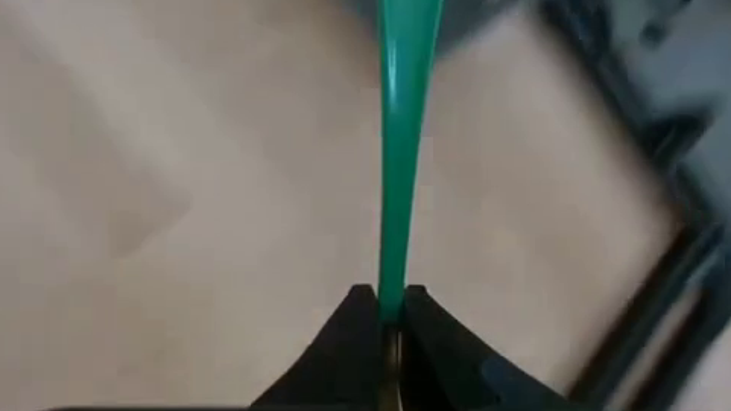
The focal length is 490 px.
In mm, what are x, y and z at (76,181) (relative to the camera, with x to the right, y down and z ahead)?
(-157, -13, 257)

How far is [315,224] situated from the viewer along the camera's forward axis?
1.016ft

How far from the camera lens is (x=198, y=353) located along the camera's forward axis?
27.2 centimetres

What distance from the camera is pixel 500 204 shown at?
0.37 meters

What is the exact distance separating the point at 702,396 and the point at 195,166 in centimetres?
44.6

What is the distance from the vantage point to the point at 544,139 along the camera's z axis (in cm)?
39.3

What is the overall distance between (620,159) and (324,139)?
10.29 inches

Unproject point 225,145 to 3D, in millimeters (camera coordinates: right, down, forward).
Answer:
(-84, -36, 292)

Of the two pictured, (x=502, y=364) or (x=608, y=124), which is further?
(x=608, y=124)

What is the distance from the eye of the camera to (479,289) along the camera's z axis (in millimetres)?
353

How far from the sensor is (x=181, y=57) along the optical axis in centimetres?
28.7

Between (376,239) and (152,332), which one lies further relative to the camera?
(376,239)

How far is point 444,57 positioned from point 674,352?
0.998 feet

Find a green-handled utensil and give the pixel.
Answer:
[408,81]

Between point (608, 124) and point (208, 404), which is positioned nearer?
point (208, 404)

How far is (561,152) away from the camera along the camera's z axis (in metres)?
0.40

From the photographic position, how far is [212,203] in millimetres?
285

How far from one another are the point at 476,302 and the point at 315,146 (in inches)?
6.19
